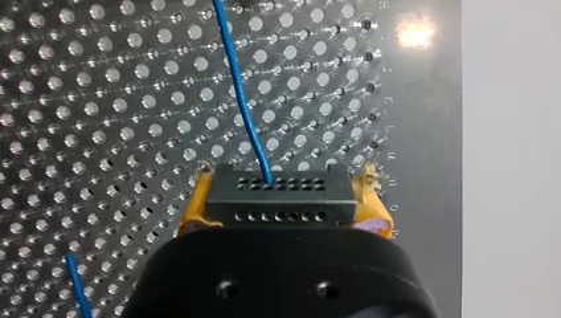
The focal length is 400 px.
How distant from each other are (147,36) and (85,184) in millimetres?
116

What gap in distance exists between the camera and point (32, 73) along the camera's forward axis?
267 mm

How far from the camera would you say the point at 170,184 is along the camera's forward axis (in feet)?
0.96

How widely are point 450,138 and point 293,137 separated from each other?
0.361ft

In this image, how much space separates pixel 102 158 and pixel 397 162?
0.690 ft

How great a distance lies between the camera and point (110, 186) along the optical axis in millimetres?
289

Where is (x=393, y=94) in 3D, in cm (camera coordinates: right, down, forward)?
(7.8, -4.7, 27.0)

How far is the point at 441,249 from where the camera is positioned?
302 millimetres

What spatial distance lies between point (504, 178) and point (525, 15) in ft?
0.37

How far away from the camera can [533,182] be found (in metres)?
0.29

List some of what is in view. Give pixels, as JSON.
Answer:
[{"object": "blue cable", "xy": [242, 100]}, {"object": "dark connector", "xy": [277, 188]}]

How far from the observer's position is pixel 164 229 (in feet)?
0.98

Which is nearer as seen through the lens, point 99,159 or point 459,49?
point 459,49

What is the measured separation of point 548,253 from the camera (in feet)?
1.01

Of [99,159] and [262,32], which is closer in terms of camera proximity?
[262,32]

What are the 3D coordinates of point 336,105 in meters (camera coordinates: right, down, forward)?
(0.040, -0.040, 0.272)

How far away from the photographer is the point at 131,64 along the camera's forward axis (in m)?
0.27
